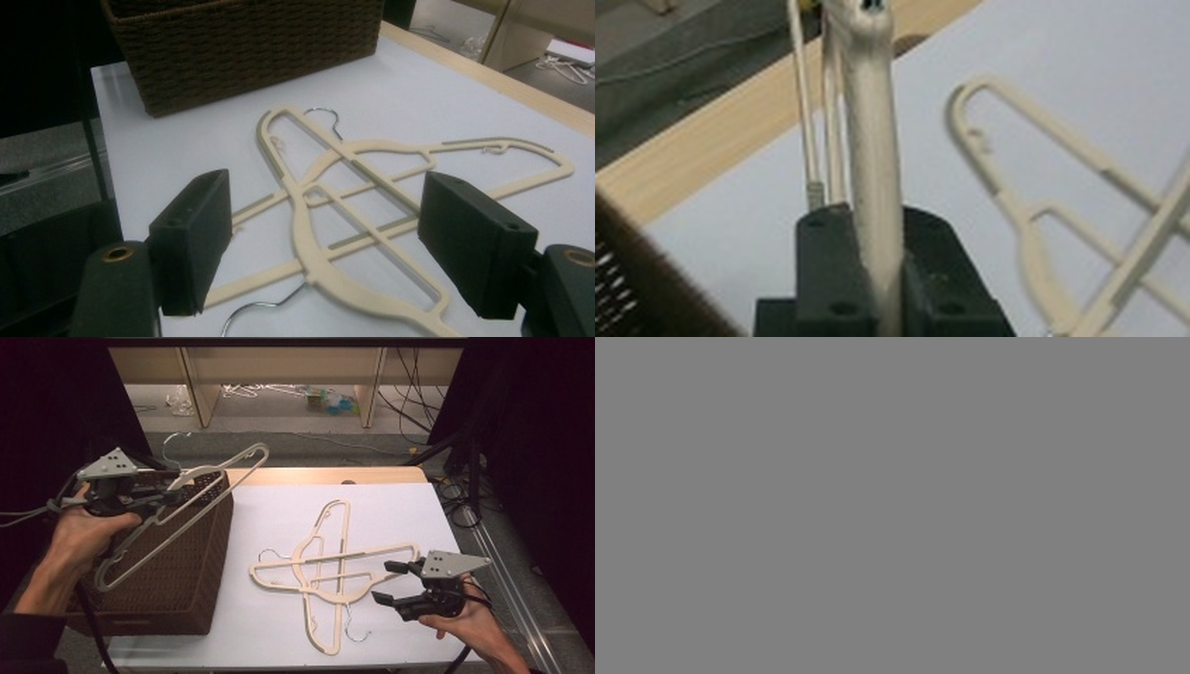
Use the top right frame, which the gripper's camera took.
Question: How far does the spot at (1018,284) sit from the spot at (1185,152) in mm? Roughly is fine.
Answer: 175

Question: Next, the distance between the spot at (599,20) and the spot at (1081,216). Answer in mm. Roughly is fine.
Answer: 1683

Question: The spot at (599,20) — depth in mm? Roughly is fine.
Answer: 1814

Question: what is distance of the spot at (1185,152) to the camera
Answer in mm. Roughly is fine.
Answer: 520

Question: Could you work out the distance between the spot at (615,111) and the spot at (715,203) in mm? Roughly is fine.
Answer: 1191

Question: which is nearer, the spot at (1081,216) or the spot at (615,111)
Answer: spot at (1081,216)

